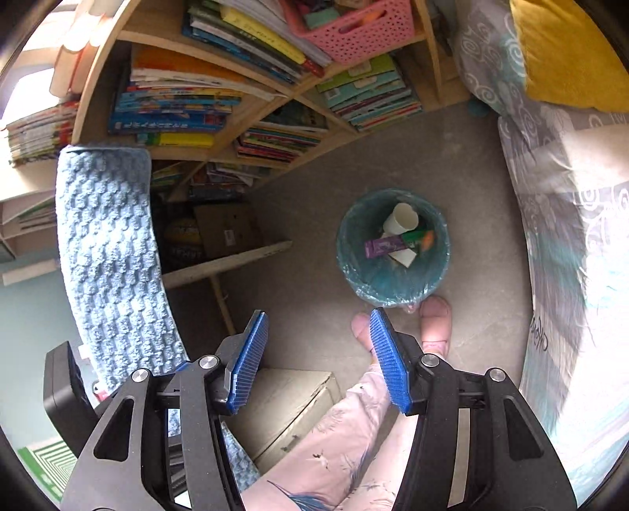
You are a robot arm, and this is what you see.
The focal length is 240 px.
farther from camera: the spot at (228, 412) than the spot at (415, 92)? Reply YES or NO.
NO
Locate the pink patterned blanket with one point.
This photo doesn't show any pink patterned blanket.
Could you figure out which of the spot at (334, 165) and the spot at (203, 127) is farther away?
The spot at (334, 165), I'd say.
